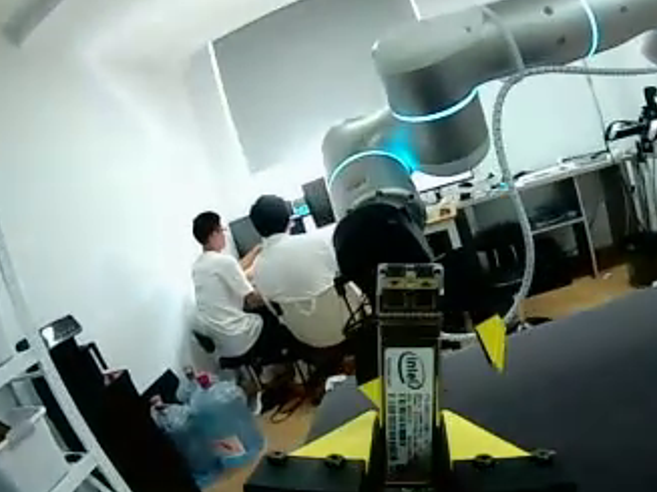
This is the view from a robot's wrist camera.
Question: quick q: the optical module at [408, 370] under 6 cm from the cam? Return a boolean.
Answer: False

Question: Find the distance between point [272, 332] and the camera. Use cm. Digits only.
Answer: 249.9

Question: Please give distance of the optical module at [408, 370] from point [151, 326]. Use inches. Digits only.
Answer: 103.0

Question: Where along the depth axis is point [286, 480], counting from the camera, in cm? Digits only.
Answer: 7.7

